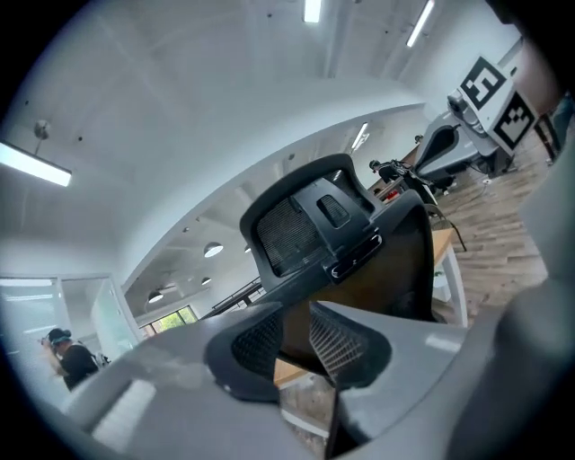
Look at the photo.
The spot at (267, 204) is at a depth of 23 cm.
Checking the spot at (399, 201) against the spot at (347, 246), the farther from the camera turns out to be the spot at (399, 201).
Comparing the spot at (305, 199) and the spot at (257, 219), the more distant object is the spot at (257, 219).
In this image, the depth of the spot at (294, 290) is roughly 20 cm.
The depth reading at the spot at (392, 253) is 24 cm.
